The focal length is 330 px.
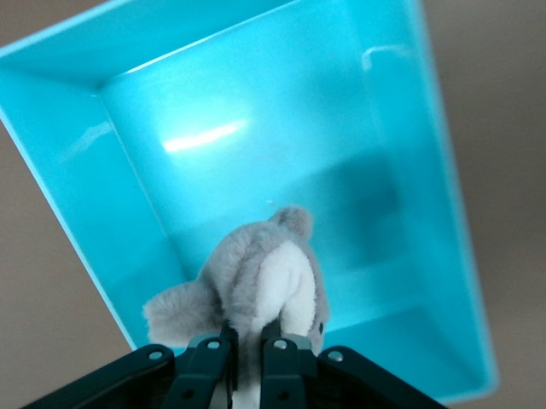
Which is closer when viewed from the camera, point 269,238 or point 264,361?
point 264,361

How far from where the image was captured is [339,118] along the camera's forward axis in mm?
282

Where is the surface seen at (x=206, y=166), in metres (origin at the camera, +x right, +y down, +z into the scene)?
(-0.063, -0.038, 0.299)

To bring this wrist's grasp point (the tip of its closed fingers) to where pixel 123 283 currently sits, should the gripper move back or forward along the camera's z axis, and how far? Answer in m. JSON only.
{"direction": "forward", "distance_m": 0.082}

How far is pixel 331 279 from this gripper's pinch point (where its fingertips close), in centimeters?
17.7

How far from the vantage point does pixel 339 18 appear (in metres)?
0.259

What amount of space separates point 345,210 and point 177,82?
7.34 inches

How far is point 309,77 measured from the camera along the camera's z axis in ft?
0.897

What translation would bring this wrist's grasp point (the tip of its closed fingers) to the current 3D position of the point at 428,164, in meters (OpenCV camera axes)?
(0.116, -0.092, 0.063)

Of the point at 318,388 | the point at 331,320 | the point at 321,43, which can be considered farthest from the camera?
the point at 331,320

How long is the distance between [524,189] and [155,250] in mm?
336

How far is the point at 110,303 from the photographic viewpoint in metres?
0.230

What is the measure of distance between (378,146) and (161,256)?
218mm

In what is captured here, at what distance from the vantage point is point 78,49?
8.19 inches

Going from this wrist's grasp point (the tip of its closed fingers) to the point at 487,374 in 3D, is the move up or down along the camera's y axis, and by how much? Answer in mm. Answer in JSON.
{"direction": "down", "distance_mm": 59}

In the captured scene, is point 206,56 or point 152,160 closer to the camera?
point 206,56

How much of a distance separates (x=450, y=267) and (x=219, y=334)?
0.633ft

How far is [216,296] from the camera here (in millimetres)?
146

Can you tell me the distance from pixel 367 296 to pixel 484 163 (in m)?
0.163

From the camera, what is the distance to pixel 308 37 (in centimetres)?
26.5

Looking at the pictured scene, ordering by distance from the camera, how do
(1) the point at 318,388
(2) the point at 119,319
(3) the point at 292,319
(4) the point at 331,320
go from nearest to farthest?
1. (1) the point at 318,388
2. (3) the point at 292,319
3. (2) the point at 119,319
4. (4) the point at 331,320

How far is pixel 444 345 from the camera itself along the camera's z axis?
0.929 feet

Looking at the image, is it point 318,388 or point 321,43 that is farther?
point 321,43

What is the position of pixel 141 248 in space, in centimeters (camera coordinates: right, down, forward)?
(-11.3, 3.4, 27.8)

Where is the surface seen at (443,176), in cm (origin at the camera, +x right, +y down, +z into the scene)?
(10.8, -2.0, 21.2)

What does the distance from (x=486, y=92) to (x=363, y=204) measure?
0.450 feet

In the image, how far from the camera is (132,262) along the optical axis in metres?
0.264
